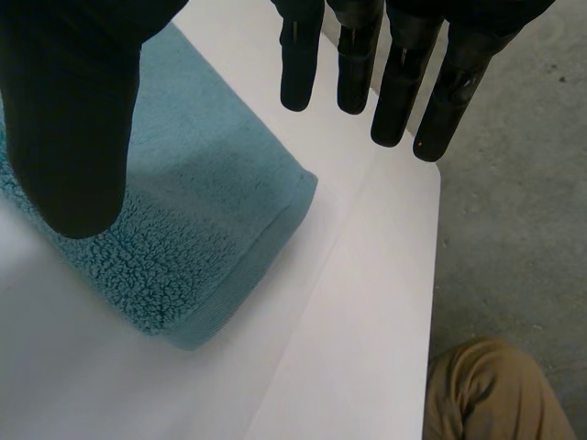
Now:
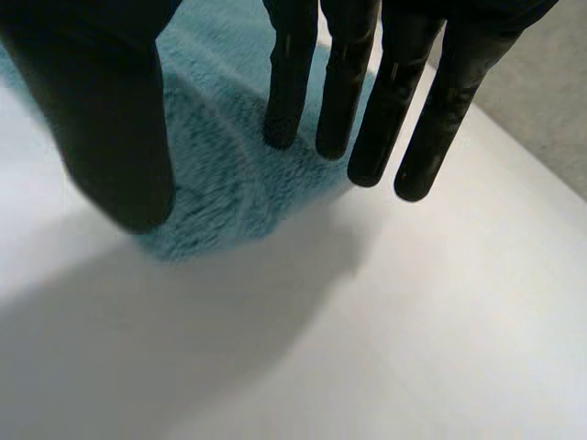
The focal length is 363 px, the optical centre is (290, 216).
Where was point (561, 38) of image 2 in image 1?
out of view
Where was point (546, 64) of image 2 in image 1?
out of view
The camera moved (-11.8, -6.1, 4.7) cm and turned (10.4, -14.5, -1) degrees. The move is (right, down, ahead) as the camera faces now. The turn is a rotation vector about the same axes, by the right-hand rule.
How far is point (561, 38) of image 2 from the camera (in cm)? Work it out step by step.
In image 1: out of view, so can't triangulate
Depth by eye ≈ 49.0 cm
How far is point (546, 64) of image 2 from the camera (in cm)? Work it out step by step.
In image 1: out of view, so can't triangulate
Depth by eye ≈ 51.0 cm
